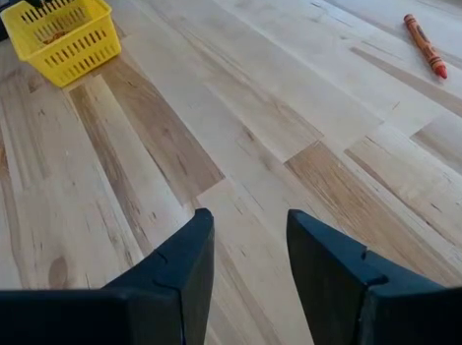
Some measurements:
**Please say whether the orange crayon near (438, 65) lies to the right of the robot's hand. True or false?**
True.

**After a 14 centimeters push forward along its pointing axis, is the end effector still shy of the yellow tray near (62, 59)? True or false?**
True.

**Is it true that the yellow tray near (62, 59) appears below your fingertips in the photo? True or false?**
False.

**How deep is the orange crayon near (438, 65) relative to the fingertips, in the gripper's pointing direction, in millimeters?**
195 millimeters.

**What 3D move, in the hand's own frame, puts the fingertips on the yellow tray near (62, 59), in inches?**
7.8 inches left / 1.8 inches up / 11.3 inches forward.

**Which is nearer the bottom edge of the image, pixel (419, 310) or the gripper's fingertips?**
Pixel (419, 310).

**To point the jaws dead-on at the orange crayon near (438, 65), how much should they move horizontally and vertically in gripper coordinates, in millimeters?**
175 millimeters right / 43 millimeters up.

